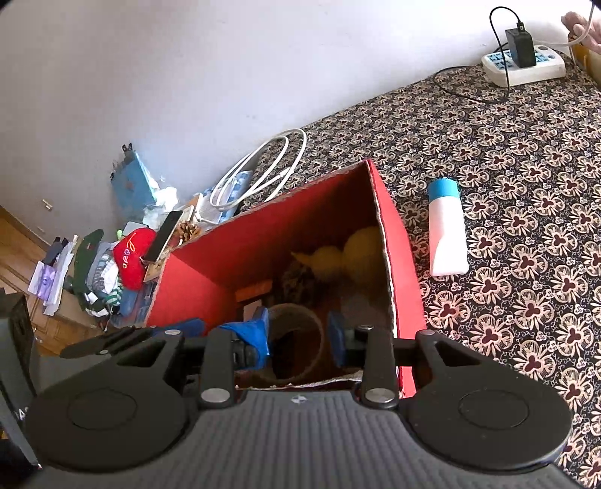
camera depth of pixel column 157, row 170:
31 in
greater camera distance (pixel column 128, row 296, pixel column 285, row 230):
pixel column 128, row 296
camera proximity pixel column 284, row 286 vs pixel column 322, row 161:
pixel column 284, row 286
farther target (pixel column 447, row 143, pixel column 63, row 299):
pixel column 63, row 299
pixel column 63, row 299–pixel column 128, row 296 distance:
17 in
